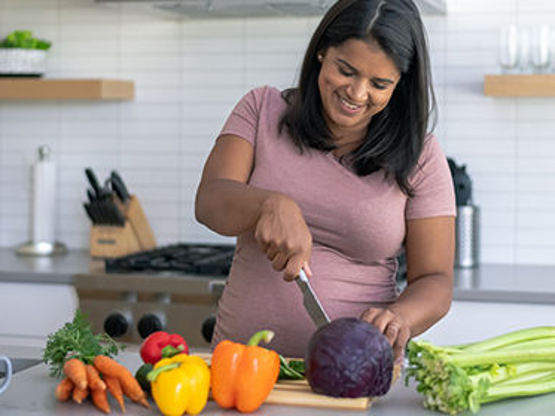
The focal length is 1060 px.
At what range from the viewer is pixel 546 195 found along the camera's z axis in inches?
131

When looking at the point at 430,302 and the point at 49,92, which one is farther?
the point at 49,92

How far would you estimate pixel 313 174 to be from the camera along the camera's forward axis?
76.4 inches

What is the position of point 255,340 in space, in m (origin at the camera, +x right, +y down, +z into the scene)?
(-0.03, 0.18, 1.46)

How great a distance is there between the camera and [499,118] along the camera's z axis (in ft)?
11.0

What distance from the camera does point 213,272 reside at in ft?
9.88

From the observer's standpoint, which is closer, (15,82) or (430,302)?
(430,302)

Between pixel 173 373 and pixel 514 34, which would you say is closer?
pixel 173 373

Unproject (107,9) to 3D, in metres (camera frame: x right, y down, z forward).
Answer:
(-0.58, -0.68, 3.67)

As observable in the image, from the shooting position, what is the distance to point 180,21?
142 inches

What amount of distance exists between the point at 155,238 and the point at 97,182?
289 mm

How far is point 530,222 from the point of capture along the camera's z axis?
10.9 ft

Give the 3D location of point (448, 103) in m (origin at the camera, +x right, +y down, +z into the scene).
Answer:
(0.55, -0.34, 3.38)

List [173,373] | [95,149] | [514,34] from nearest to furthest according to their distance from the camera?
1. [173,373]
2. [514,34]
3. [95,149]

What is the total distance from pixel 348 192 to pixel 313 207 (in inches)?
2.8

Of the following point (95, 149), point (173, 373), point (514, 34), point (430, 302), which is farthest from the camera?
point (95, 149)

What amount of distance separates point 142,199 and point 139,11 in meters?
0.64

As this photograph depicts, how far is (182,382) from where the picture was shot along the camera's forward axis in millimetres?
1389

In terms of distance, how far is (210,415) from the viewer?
1419 mm

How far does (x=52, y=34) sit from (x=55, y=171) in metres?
0.48

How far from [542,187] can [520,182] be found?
0.07 m

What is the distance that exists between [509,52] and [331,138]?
1374mm

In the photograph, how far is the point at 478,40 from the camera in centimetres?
335
